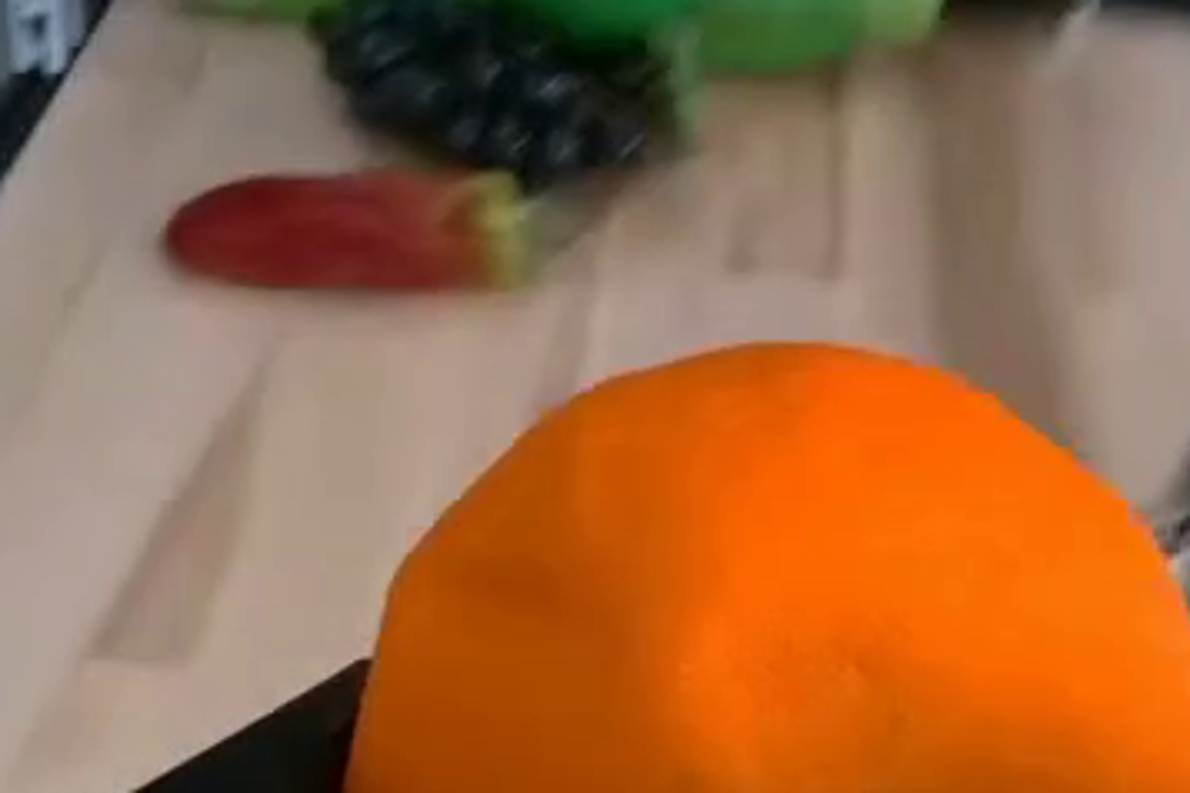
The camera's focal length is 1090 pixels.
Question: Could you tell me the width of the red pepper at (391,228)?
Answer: 3.7 centimetres

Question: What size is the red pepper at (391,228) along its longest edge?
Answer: 12.4 centimetres

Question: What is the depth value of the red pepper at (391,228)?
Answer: 35.9 centimetres

